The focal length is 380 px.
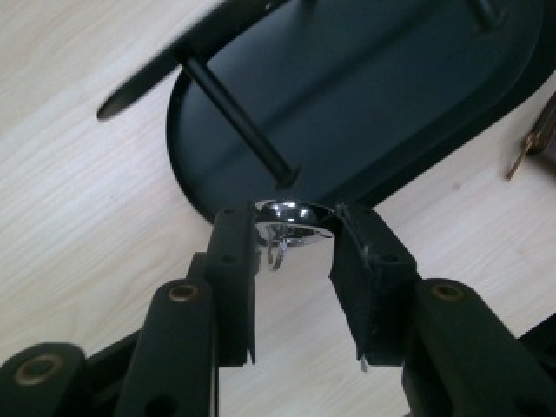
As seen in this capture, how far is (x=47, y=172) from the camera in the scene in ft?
0.841

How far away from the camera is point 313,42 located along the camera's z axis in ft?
0.860

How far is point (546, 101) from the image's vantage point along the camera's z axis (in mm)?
296

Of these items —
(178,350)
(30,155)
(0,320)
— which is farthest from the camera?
(0,320)

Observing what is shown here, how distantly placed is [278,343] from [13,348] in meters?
0.207

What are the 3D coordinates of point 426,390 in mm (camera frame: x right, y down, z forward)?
(27, 33, 69)

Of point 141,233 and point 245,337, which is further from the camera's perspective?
point 141,233

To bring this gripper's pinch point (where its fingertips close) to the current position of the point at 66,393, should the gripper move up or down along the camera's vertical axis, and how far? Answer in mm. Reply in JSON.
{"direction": "down", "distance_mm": 18}

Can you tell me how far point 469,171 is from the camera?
0.300m

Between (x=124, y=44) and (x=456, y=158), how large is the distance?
0.255 metres

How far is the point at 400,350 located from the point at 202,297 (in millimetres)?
44

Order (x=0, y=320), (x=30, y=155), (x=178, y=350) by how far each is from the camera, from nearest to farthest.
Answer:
(x=178, y=350) → (x=30, y=155) → (x=0, y=320)

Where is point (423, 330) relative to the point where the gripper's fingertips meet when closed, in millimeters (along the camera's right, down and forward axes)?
(22, 14, -46)

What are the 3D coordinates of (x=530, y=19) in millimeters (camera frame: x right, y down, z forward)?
(182, -136, 280)

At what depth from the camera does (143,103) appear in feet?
0.840

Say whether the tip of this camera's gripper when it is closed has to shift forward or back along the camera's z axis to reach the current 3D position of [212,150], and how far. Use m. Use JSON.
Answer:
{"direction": "forward", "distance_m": 0.154}

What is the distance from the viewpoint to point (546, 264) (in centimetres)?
32.6

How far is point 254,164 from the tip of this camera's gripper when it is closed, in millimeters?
167

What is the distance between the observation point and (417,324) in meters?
0.071

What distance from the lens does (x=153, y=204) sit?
0.890 ft

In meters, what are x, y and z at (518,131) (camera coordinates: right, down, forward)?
(0.185, -0.060, 0.298)

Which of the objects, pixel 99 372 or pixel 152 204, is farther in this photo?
pixel 152 204

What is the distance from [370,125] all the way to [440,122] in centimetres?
5.4

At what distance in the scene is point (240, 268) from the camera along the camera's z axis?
7.4 centimetres

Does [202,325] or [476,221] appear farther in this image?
[476,221]

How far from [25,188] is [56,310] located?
3.72 inches
